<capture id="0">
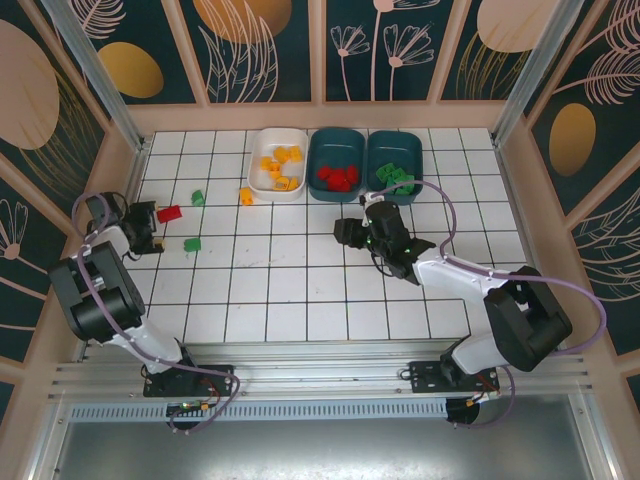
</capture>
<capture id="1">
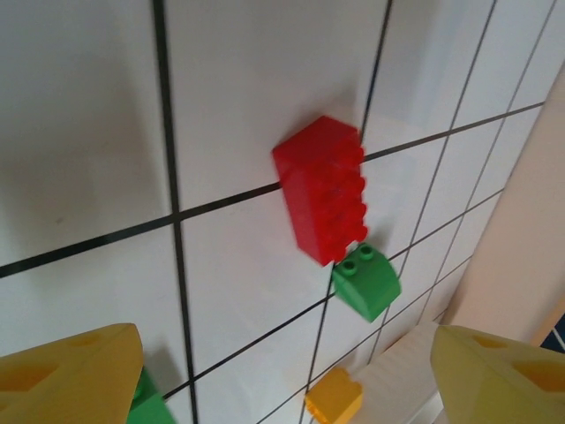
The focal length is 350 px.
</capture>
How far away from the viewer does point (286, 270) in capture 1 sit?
0.188 m

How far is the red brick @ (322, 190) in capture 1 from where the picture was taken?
0.137 m

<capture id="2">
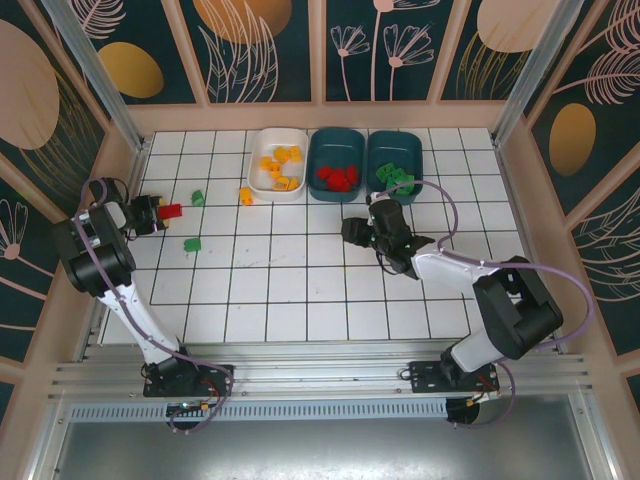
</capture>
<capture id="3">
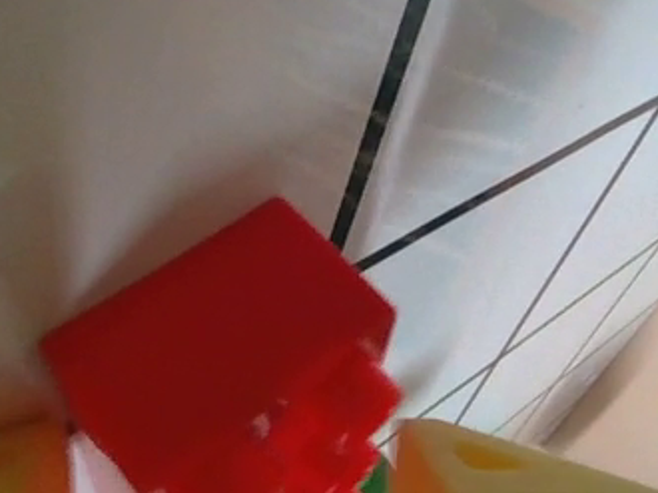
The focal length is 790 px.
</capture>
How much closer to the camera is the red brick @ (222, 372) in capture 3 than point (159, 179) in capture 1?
0.039 m

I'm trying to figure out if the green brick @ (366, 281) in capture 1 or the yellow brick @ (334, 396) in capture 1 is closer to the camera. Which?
the green brick

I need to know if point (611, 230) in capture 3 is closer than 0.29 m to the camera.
yep

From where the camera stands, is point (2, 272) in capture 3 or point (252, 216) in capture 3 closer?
point (2, 272) in capture 3

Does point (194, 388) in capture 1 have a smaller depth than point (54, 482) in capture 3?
nope

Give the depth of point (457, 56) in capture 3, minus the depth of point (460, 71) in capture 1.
-0.114 m

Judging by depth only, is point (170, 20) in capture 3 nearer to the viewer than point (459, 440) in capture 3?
yep

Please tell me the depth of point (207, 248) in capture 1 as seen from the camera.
0.142 m

